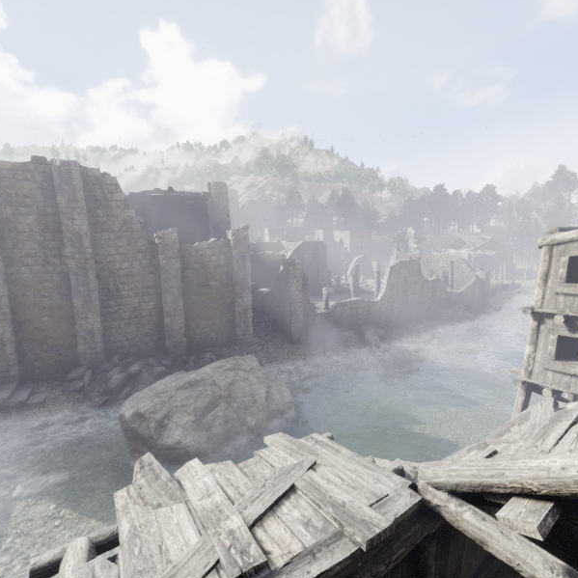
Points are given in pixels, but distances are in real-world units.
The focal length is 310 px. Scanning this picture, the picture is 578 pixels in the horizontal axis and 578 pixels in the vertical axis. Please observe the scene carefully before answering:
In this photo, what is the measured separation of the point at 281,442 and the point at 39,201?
19764 mm

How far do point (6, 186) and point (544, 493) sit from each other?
2427 centimetres

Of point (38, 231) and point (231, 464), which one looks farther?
point (38, 231)

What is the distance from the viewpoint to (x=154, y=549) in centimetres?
417

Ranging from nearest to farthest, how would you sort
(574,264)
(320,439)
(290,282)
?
(320,439), (574,264), (290,282)

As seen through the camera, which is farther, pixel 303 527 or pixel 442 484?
pixel 442 484

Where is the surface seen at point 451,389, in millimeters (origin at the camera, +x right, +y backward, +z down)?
(11188, -21070, 6924)

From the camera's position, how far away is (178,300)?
21.6m

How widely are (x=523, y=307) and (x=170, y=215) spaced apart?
2819cm

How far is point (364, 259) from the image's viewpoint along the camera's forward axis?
2197 inches

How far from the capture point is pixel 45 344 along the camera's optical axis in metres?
18.9

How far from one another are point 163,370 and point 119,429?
4.38 m

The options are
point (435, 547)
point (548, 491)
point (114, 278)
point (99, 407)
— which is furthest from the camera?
point (114, 278)

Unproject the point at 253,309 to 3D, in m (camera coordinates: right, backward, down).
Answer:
(-3.77, -32.98, 2.18)

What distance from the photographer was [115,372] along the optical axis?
19.0m

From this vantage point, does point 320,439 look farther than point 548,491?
Yes

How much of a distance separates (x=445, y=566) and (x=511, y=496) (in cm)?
273

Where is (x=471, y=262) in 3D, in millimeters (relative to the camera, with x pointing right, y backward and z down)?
(39792, -66525, -5633)

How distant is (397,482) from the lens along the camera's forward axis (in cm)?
493

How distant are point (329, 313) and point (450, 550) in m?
23.3

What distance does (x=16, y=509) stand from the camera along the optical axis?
11.4 meters

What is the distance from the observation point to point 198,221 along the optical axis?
101 feet

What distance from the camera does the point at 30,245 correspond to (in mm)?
17976
